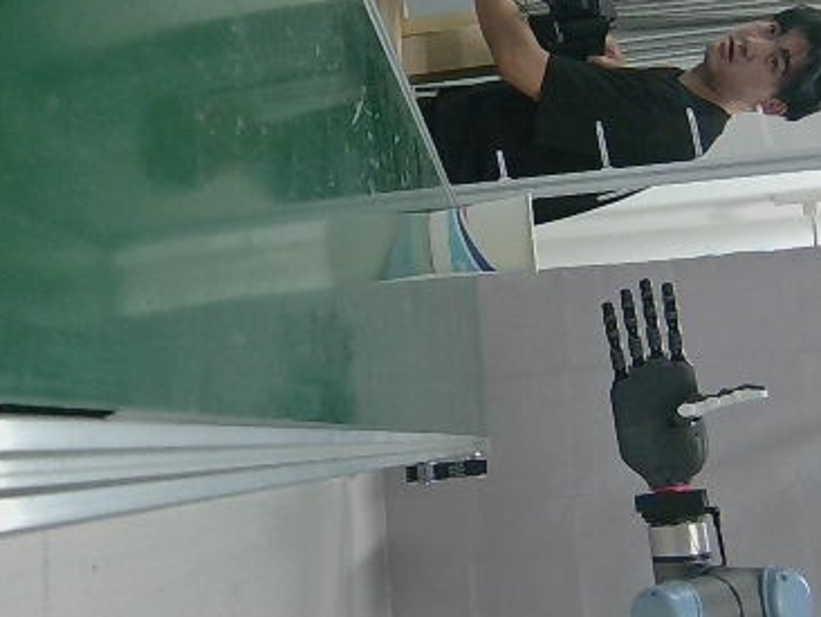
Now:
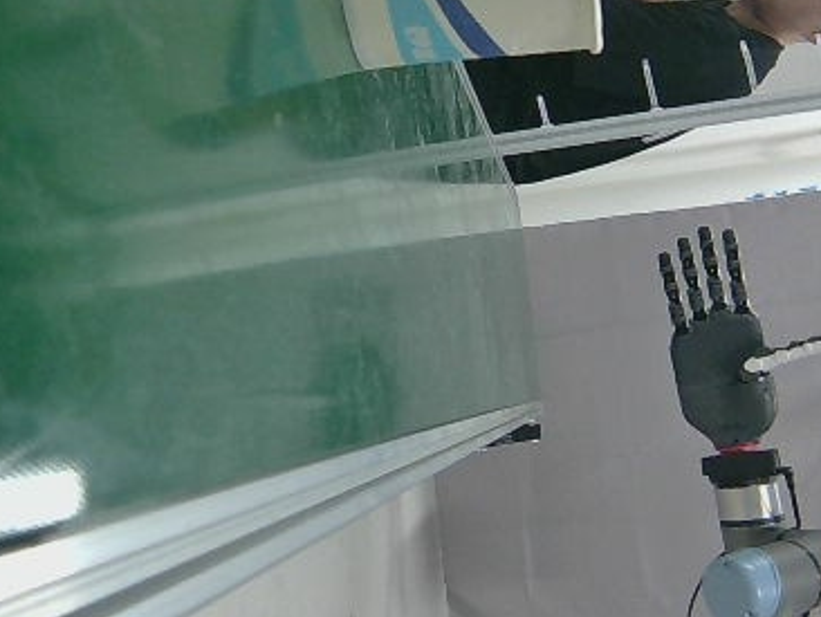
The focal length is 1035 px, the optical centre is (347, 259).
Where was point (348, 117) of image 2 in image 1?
[314, 164]
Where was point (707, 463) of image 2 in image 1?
[641, 501]
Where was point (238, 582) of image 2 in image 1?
[229, 497]
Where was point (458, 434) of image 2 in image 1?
[406, 443]
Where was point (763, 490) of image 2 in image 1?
[693, 528]
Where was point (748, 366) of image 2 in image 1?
[681, 411]
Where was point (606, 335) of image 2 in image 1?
[554, 380]
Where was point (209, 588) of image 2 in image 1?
[211, 494]
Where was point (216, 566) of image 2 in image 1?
[215, 482]
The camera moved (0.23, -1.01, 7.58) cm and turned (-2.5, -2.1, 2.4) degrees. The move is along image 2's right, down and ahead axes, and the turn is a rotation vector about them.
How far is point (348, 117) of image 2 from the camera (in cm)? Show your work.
Same point in image 1: (314, 164)
Lens distortion: small
Without the rotation = (314, 164) rotated by (2.5, 2.1, -2.4) degrees = (347, 119)
Parallax in y = 119 − 117 = 2 px, too small to triangulate
Depth ≈ 36.2 cm
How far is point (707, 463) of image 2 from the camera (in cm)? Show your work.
Same point in image 1: (641, 501)
Lens distortion: small
Without the rotation = (641, 501) rotated by (2.5, 2.1, -2.4) degrees = (689, 443)
Parallax in y = 443 − 463 = -20 px
Pixels from centre = 443 − 259 = 184 px
Depth = (focal length × move down − pixels from centre × move ahead) / parallax = (1035 × (-1.01) − 184 × 7.58) / (-20) = (-1045.35 − 1394.72) / (-20) = -2440.07 / (-20) = 122.0 cm
